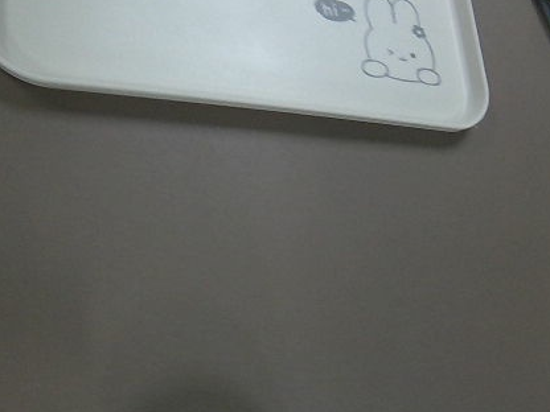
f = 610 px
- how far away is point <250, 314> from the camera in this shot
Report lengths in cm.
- Approximately 31.1 cm
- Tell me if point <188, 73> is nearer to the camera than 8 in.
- No
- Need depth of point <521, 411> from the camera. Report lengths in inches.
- Approximately 14.0 in
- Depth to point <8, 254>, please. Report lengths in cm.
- Approximately 27.7 cm
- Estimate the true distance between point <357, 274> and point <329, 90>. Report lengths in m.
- Approximately 0.112 m
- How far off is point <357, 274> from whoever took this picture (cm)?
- Approximately 34.1 cm
